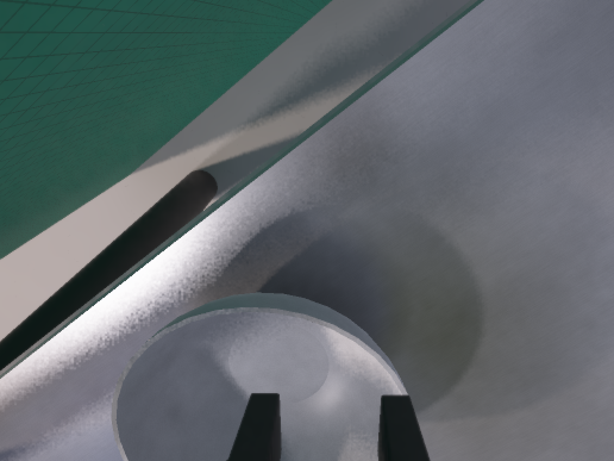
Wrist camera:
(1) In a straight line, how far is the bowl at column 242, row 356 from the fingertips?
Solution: about 213 millimetres
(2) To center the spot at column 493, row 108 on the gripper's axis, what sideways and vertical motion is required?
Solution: right: 95 millimetres; up: 69 millimetres
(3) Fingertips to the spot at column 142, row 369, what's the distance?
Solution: about 191 millimetres
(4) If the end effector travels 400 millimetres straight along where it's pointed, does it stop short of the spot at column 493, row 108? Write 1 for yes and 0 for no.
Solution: 0
